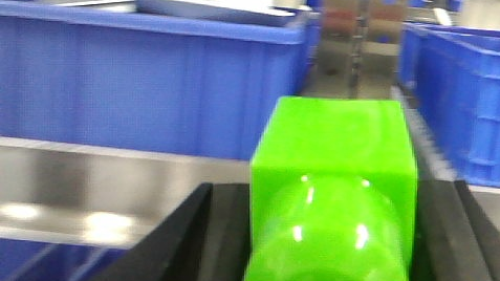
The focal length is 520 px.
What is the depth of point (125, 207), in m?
0.552
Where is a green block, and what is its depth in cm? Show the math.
Pixel: (333, 169)
Endpoints: (251, 217), (413, 226)
Apparent span = sqrt((413 - 251)**2 + (226 - 217)**2) = 162 px
Actual span ~ 3.0 cm
Depth = focal length * actual span / apparent span = 520 * 3.0 / 162 = 9.6 cm
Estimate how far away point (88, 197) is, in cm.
55.1
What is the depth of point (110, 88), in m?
0.552
